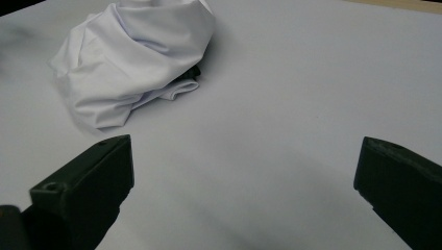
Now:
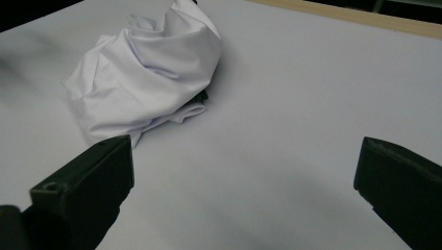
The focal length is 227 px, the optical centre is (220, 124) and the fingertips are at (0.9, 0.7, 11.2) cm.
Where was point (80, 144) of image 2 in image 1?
[67, 123]
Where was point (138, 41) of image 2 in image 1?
[125, 11]
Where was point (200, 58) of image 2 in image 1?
[192, 32]
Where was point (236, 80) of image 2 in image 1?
[229, 58]
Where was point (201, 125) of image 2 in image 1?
[193, 102]
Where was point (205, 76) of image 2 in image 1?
[197, 51]
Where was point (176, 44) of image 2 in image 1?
[166, 15]
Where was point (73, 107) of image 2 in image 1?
[59, 86]
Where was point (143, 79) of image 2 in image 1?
[132, 53]
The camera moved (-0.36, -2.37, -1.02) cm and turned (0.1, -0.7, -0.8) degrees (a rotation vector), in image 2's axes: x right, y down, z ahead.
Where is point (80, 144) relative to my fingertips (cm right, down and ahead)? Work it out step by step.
Same point in image 1: (67, 123)
Lens distortion: small
With the camera's turn undone = (67, 123) rotated by (-0.1, 0.7, 0.8) degrees = (71, 121)
Disparity in y = 121 - 144 = -23 px
Pixels from centre = 121 - 124 = -3 px
Depth = (focal length * move down - pixels from centre * move ahead) / disparity = (227 * (-2.37) - (-3) * (-1.02)) / (-23) = (-537.99 - 3.06) / (-23) = -541.05 / (-23) = 23.5 cm
Right of the camera = (x - centre x) * depth / focal length = (80 - 220) * 23.5 / 227 = -14.5 cm
Down from the camera = (y - centre y) * depth / focal length = (144 - 124) * 23.5 / 227 = 2.1 cm
Offset = (right, down, depth) - fingertips = (-14.5, 2.1, 23.5) - (0.9, 0.7, 11.2) = (-15.4, 1.4, 12.3) cm
Between the fingers? no
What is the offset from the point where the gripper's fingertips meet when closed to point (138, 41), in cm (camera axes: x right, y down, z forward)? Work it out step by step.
Same point in image 1: (125, 11)
Lens distortion: small
With the camera's turn undone = (125, 11) rotated by (-0.1, 0.7, 0.8) degrees = (130, 11)
Disparity in y = 11 - 41 = -30 px
Pixels from centre = 11 - 124 = -113 px
Depth = (focal length * move down - pixels from centre * move ahead) / disparity = (227 * (-2.37) - (-113) * (-1.02)) / (-30) = (-537.99 - 115.26) / (-30) = -653.25 / (-30) = 21.8 cm
Right of the camera: about -8.0 cm
Down from the camera: about -8.1 cm
Offset = (right, down, depth) - fingertips = (-8.0, -8.1, 21.8) - (0.9, 0.7, 11.2) = (-8.9, -8.8, 10.6) cm
Between the fingers? no
